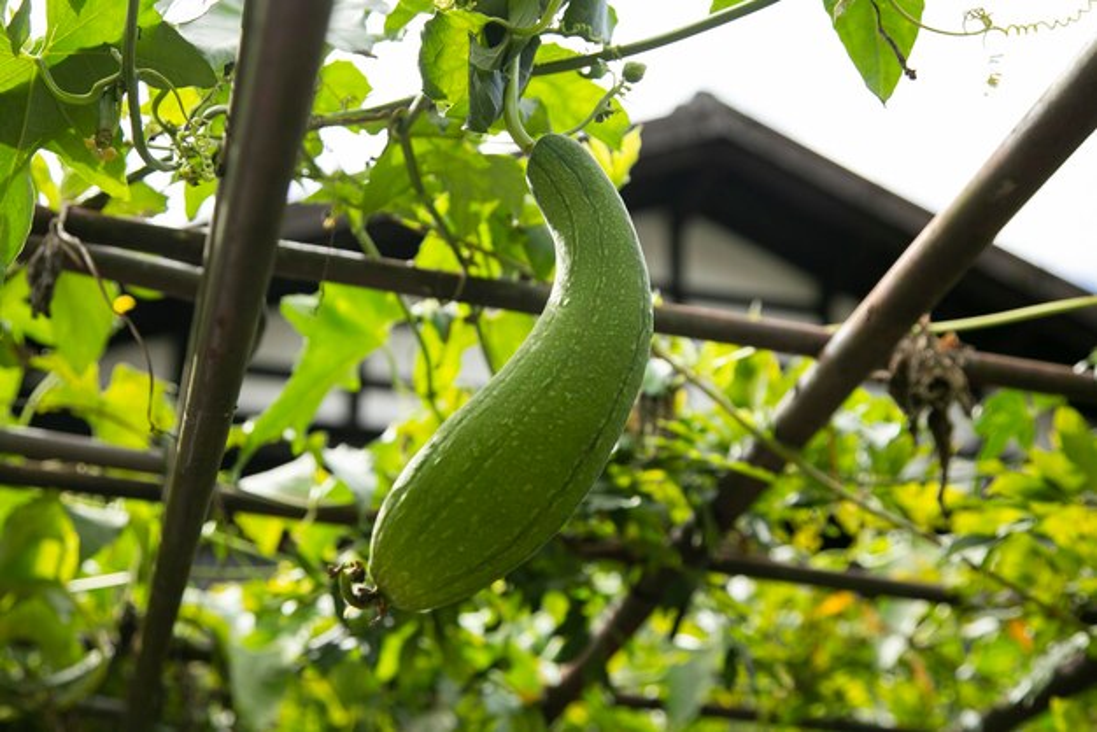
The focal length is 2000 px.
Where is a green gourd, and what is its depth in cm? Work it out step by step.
Pixel: (530, 405)
Edge pixels: (431, 608), (621, 202)
Span in the image = √((621 − 431)² + (608 − 202)²) = 448 px
Actual span ≈ 22.8 cm
Distance from the camera = focal length × actual span / span in the image = 2000 × 22.8 / 448 = 101.8 cm
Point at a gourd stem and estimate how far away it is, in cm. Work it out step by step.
Pixel: (516, 107)
Edge pixels: (514, 56), (524, 151)
Span in the image = √((524 − 514)² + (151 − 56)²) = 96 px
Actual span ≈ 5.3 cm
Distance from the camera = focal length × actual span / span in the image = 2000 × 5.3 / 96 = 110.4 cm
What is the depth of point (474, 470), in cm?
100.8
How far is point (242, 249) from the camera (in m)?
0.94
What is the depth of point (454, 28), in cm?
110.6
